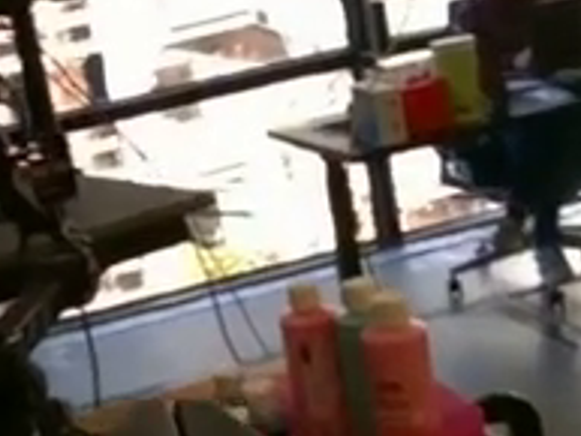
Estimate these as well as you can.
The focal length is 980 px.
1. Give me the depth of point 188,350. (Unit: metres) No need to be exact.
~3.50 metres
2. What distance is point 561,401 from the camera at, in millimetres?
~2807 millimetres
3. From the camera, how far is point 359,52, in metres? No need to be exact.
~4.13 metres
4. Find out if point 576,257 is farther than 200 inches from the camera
nope
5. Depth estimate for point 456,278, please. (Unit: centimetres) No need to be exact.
~379 centimetres
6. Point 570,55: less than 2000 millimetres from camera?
nope
